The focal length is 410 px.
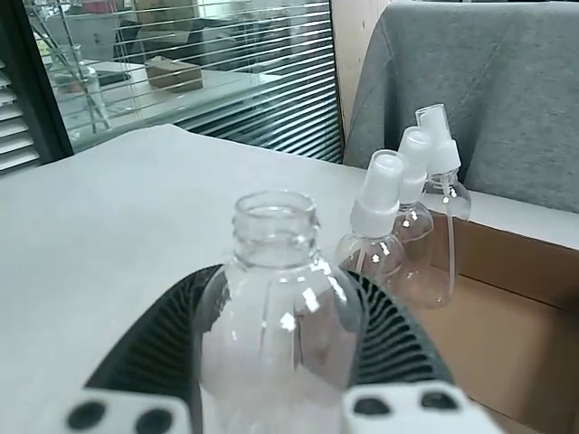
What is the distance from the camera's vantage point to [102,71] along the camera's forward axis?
0.68 m

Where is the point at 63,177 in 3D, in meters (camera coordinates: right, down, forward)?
(-0.333, -0.056, 0.577)

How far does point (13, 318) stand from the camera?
335 mm

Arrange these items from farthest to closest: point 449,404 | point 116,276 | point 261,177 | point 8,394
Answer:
point 261,177
point 116,276
point 8,394
point 449,404

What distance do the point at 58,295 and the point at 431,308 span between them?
12.25 inches

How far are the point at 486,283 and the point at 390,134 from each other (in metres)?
0.23

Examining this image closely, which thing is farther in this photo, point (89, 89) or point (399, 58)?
point (89, 89)

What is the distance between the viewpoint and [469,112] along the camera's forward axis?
0.40m

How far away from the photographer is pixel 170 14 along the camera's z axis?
2.437 ft

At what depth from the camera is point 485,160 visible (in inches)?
16.33

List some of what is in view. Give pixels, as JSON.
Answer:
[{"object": "open bottle", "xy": [277, 299]}]

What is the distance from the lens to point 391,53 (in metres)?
0.43

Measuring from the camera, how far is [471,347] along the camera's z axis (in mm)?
263

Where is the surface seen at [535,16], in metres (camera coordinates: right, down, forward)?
(0.199, -0.170, 0.345)

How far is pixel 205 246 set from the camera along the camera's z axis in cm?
40.1

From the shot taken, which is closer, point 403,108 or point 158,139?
point 403,108

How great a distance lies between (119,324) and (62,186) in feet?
1.03

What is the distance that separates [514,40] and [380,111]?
153mm
